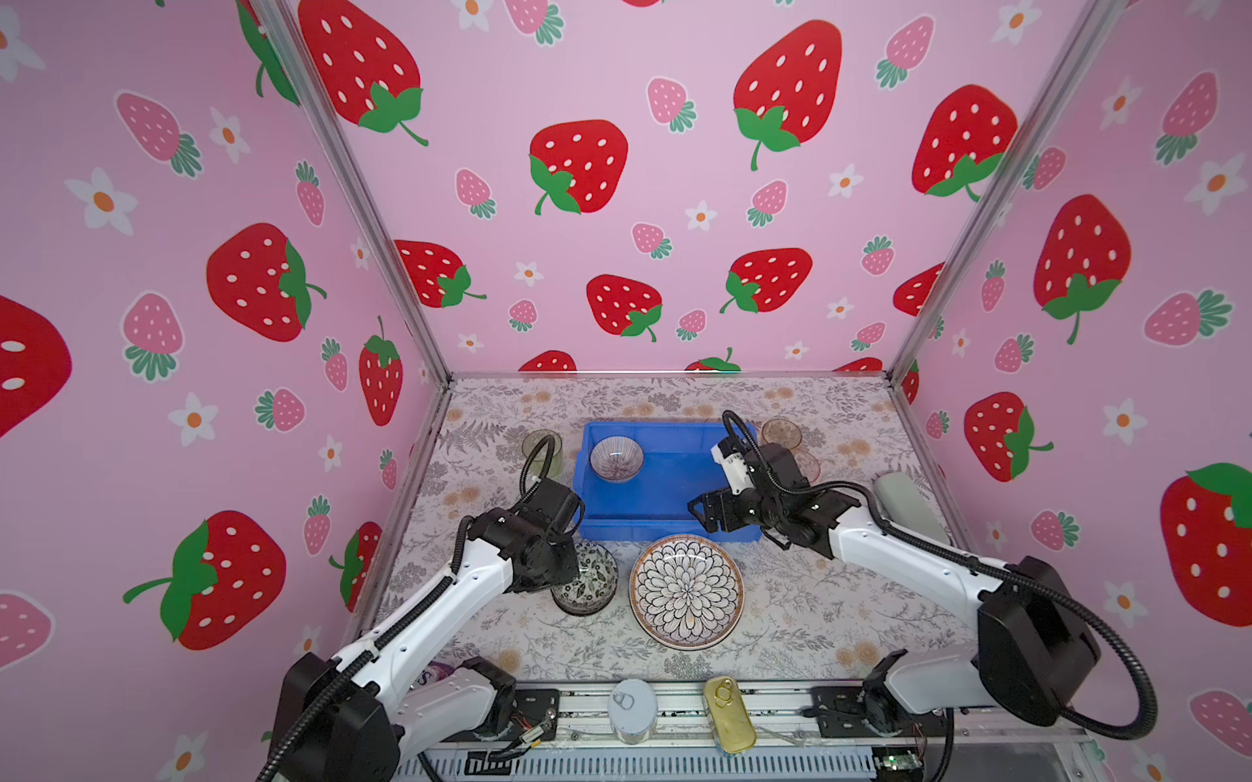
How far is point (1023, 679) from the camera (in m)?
0.430
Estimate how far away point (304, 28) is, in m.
0.717
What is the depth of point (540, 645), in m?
0.828
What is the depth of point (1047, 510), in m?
0.804
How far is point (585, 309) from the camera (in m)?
1.126
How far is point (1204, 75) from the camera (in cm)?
57.4
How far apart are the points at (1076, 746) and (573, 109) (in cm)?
129.8
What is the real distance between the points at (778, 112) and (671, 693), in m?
0.999
